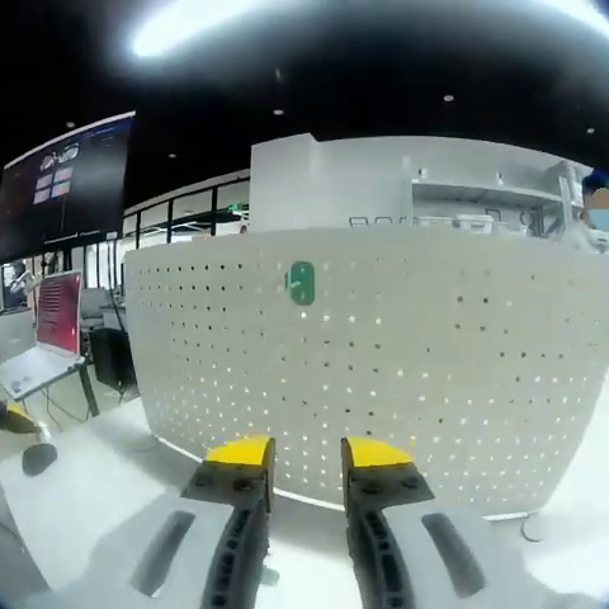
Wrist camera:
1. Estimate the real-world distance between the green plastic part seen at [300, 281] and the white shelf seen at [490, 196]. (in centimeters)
248.2 centimetres
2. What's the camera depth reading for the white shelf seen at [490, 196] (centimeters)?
181.5 centimetres
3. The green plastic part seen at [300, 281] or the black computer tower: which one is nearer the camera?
The green plastic part
